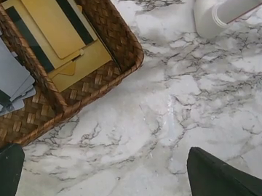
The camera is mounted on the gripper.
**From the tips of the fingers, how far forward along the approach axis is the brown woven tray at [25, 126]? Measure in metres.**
0.115 m.

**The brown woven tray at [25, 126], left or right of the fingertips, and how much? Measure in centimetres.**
Left by 9.2 cm.

